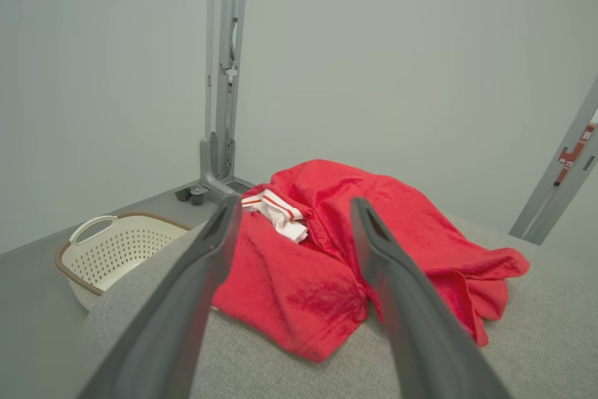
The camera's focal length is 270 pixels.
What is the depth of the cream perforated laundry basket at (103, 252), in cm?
62.0
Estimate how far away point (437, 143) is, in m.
0.75
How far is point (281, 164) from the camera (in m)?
1.03
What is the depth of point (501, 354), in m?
0.24
